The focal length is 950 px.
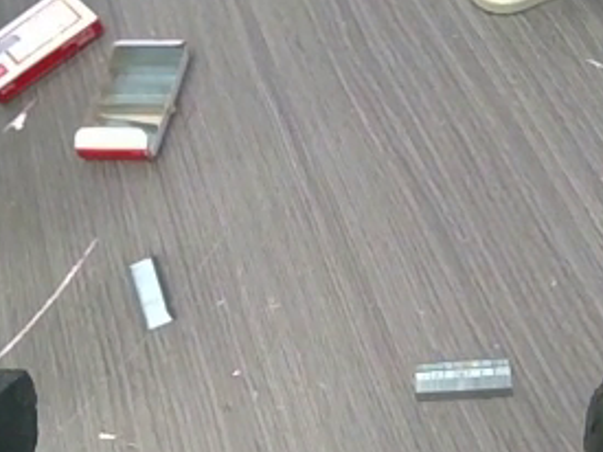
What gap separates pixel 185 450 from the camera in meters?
0.37

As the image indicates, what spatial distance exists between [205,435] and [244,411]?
1.8 centimetres

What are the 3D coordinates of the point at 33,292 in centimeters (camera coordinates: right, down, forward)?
(-12.0, 3.0, 42.8)

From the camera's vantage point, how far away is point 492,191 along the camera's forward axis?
40.3 cm

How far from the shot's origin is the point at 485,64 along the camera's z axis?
443 millimetres

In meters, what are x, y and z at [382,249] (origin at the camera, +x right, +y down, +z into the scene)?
(0.034, 0.010, 0.399)

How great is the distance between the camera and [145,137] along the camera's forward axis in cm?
45.5

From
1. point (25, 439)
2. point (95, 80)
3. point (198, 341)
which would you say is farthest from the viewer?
point (95, 80)

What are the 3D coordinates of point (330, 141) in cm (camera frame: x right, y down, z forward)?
(1.3, -3.8, 43.8)

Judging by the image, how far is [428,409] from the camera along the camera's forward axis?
13.96 inches

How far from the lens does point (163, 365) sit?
391 millimetres

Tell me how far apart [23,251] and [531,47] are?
254 millimetres

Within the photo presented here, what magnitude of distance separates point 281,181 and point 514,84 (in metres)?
0.11

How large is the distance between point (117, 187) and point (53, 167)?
4.0cm

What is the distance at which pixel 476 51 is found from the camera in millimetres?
449

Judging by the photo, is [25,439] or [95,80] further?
[95,80]

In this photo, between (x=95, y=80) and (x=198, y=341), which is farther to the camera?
(x=95, y=80)

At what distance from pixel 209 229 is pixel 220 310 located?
0.142 feet

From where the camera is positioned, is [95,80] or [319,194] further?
[95,80]

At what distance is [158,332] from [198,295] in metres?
0.02

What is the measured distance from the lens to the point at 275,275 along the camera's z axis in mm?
403

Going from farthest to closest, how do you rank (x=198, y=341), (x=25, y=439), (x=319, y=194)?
(x=319, y=194), (x=198, y=341), (x=25, y=439)

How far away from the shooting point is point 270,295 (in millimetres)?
399
